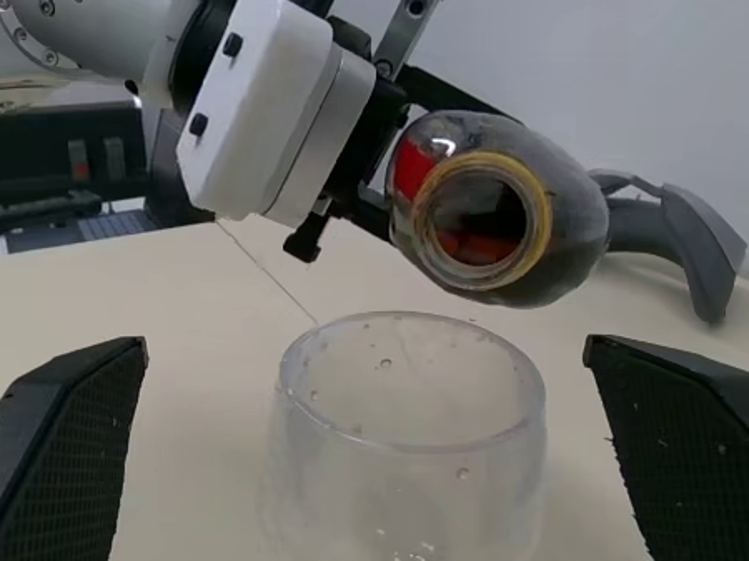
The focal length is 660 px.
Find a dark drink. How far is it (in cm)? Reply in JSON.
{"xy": [523, 265], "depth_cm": 14.3}
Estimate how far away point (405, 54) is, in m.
0.19
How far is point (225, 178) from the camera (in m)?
0.15
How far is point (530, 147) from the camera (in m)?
0.15
